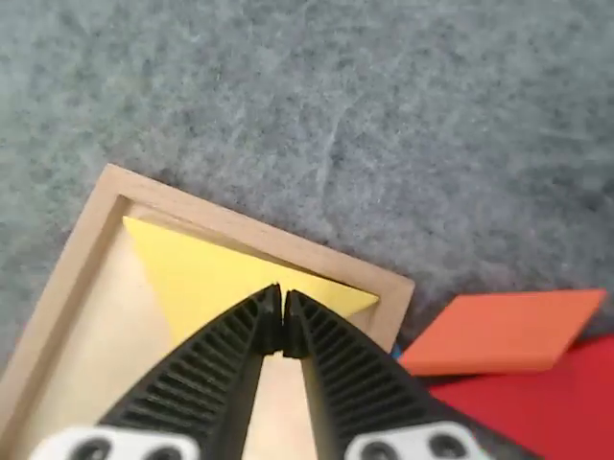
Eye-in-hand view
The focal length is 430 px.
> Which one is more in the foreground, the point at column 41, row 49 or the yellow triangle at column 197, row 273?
The yellow triangle at column 197, row 273
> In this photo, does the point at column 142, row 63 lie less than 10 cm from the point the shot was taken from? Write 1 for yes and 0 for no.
0
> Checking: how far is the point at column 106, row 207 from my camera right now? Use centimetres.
16.0 cm
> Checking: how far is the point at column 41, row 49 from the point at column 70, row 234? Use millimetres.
83 mm
